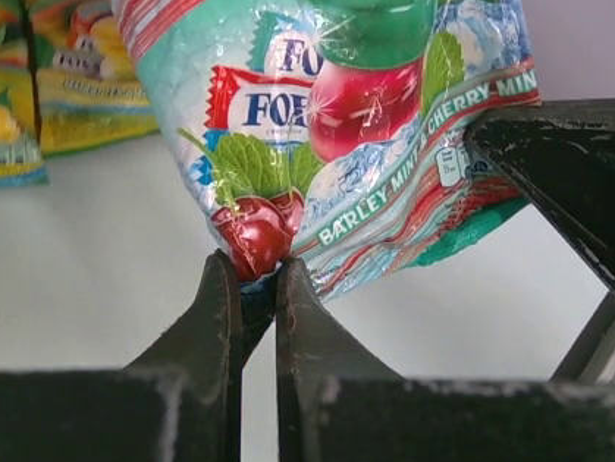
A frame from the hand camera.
From where the camera sits, does pixel <505, 255> lie nearer than pixel <444, 209>?
[A] No
[B] Yes
A
Checking: how far is pixel <444, 209> from pixel <273, 275>?
[A] 0.073 meters
[B] 0.014 meters
[C] 0.024 meters
[D] 0.042 meters
A
What depth does the camera see pixel <332, 101> at?
[A] 0.137 meters
[B] 0.070 meters
A
What distance separates pixel <405, 280> from the camera?
[A] 0.883 meters
[B] 0.625 meters
[C] 1.248 meters
[D] 0.442 meters
D
Which is at less depth: pixel <542, 123> or pixel <273, 275>?
[A] pixel <542, 123>
[B] pixel <273, 275>
B
